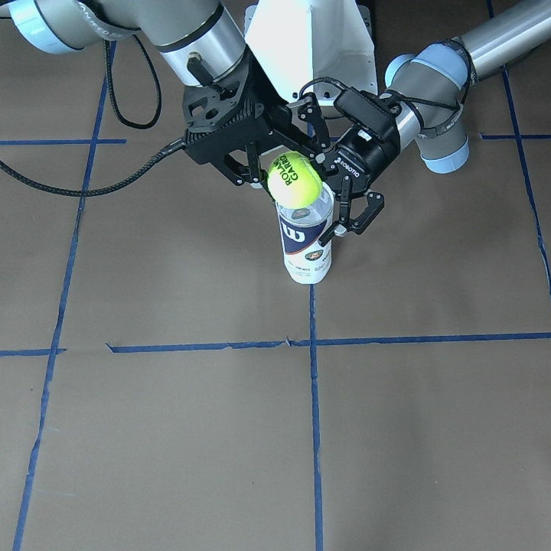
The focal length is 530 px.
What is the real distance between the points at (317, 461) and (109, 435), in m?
0.304
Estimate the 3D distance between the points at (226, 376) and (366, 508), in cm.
28.2
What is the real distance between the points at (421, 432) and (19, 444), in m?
0.578
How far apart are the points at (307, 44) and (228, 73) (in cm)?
50.5
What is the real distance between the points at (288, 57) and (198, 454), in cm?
74.3
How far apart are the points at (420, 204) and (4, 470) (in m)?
0.758
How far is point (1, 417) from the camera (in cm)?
76.9
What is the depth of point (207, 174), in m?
0.951
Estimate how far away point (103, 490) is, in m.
0.732
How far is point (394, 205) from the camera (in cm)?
94.5
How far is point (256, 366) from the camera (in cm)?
81.4
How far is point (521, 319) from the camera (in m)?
0.867
